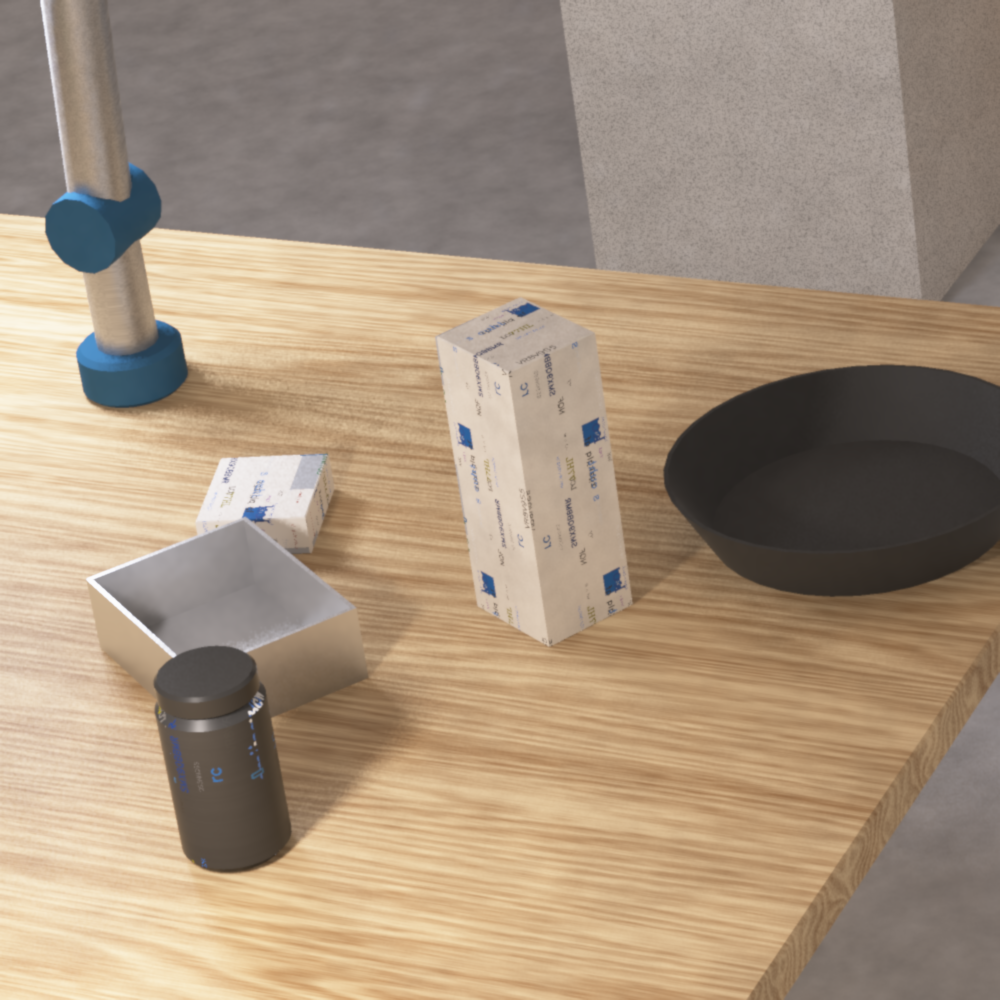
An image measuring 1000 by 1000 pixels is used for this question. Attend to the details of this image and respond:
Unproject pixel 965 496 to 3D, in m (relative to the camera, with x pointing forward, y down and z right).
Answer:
(2.805, -0.002, 0.293)

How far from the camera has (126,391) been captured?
306.3cm

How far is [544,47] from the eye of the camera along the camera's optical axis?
5.13 metres

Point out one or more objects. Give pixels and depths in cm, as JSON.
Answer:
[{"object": "box", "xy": [535, 470], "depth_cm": 266.5}, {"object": "pan", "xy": [845, 478], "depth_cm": 284.5}]

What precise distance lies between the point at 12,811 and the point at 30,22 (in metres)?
2.89

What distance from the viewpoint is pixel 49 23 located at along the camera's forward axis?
9.677ft

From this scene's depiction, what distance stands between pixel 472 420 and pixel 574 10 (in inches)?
69.92

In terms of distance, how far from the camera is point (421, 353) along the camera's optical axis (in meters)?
3.09

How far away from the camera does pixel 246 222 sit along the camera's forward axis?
482.9 centimetres

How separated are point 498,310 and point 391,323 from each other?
440 mm

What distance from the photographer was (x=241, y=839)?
99.74 inches

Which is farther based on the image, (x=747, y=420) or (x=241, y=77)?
(x=241, y=77)

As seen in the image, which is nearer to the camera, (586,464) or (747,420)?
(586,464)

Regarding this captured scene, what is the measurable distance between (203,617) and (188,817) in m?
0.29

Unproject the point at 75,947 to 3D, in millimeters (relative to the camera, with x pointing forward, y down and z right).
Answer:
(2504, 252, -239)

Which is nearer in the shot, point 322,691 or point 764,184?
point 322,691

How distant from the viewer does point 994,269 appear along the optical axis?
4.50 meters

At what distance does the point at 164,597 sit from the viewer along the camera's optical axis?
2799 millimetres
